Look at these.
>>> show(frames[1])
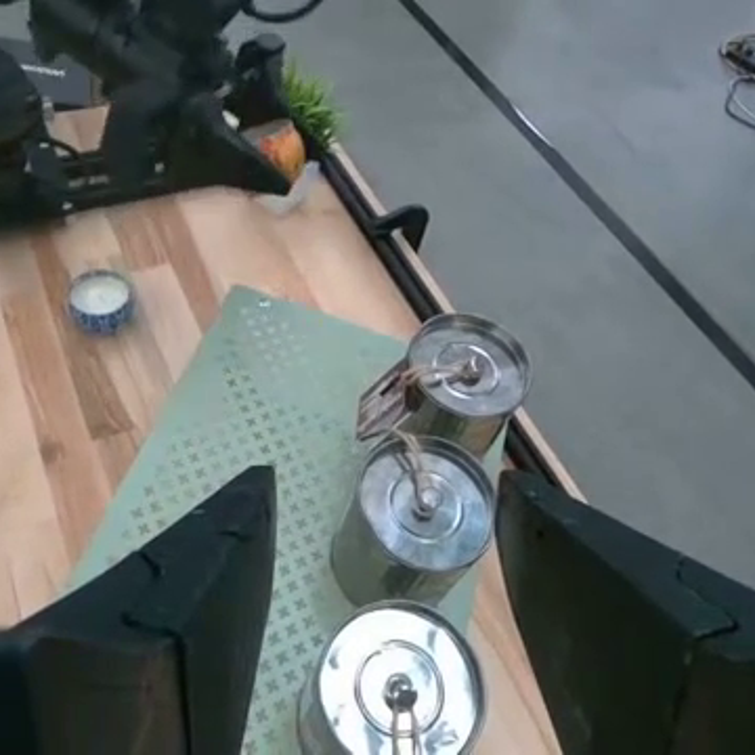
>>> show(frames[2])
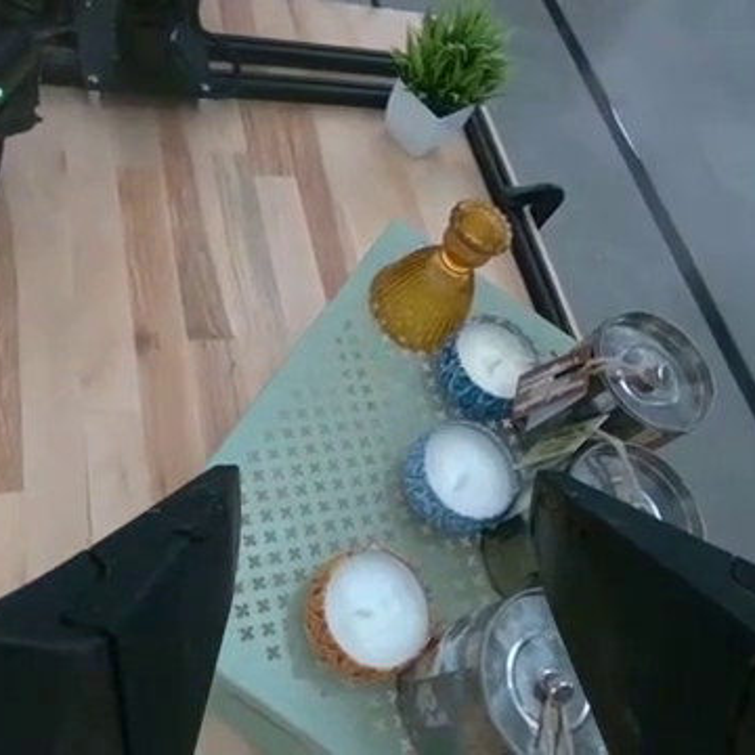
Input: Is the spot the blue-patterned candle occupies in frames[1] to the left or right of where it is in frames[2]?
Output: left
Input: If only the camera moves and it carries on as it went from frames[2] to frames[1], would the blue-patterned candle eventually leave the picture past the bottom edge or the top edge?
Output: the top edge
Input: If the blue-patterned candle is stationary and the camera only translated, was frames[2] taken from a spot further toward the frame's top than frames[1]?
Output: yes
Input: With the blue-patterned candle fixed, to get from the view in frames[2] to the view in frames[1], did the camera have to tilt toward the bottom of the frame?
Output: yes
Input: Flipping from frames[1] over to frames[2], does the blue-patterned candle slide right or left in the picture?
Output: right
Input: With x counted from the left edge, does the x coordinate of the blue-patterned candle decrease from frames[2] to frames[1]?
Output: yes
